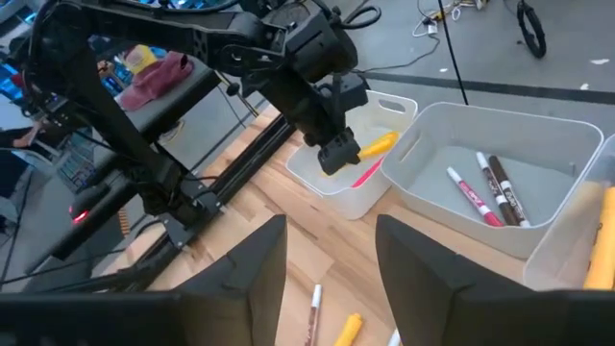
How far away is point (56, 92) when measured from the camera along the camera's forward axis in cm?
41.6

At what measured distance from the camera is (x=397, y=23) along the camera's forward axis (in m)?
2.620

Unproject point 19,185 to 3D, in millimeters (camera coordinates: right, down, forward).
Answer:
(-4019, 153, 4348)

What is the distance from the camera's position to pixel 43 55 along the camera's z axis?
37.7cm

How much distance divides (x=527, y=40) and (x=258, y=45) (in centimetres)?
185.6

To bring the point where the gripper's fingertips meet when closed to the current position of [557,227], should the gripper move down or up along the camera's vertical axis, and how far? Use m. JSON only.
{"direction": "down", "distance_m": 0.028}

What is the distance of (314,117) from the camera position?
0.427 metres

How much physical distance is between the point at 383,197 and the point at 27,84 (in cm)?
50.9

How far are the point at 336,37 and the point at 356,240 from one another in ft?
0.893

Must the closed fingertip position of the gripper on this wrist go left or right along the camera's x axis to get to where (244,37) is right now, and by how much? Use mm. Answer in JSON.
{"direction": "left", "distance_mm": 78}

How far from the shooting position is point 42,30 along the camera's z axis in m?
0.359

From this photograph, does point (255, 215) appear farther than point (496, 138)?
Yes

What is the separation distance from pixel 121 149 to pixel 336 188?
0.360 m

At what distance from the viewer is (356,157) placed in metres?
0.405

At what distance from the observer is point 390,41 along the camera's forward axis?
2485 mm

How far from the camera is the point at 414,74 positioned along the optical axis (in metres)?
2.060

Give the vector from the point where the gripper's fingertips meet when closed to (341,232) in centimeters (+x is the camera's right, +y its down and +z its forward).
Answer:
(4.5, 6.8, 36.3)

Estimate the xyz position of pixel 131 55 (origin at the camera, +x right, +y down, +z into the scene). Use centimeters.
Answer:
(-56.2, -38.8, 100.1)

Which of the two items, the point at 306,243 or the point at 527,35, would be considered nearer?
the point at 306,243

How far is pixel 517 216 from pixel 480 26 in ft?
7.088

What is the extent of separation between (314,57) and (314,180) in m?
0.243

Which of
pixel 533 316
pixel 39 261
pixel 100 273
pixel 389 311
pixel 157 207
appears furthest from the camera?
pixel 39 261

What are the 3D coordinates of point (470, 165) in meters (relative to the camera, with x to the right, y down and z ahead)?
(0.231, -0.013, 0.432)

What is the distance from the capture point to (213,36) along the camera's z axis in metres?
0.352

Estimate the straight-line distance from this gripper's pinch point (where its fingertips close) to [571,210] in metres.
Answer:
0.297

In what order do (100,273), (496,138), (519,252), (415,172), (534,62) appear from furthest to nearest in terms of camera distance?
1. (534,62)
2. (100,273)
3. (415,172)
4. (496,138)
5. (519,252)

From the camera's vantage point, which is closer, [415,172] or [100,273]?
[415,172]
